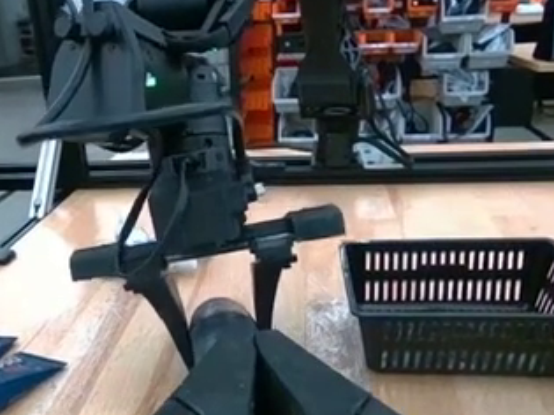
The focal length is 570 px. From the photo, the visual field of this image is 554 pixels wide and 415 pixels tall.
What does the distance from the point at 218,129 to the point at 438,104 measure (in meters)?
2.16

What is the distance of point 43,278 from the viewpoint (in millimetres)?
523

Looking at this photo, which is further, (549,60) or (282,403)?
(549,60)

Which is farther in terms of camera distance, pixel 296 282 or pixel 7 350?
pixel 296 282

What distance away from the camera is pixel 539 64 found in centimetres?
219.7

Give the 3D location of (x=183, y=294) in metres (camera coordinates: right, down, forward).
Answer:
(-0.083, 0.077, 0.492)

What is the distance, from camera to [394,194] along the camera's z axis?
723 millimetres

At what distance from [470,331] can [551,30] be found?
2082 millimetres

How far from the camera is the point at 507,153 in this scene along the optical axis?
806mm

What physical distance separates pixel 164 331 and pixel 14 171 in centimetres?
48.3

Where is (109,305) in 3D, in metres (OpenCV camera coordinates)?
(-0.145, 0.085, 0.475)

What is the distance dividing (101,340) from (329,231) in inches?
7.81

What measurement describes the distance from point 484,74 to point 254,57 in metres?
0.90

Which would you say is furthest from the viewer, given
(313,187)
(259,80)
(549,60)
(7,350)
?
(259,80)

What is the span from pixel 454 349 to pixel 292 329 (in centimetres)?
11.9

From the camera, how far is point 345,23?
27.53 inches

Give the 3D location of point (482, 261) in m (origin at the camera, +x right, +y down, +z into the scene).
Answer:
(0.153, 0.042, 0.456)

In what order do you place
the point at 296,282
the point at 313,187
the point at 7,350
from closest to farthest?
the point at 7,350, the point at 296,282, the point at 313,187

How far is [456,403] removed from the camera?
360mm

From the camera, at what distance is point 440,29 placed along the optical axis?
2226 mm

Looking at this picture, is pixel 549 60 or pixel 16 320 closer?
pixel 16 320

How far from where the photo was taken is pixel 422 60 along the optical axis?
2305 millimetres

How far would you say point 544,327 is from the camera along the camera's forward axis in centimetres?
36.1
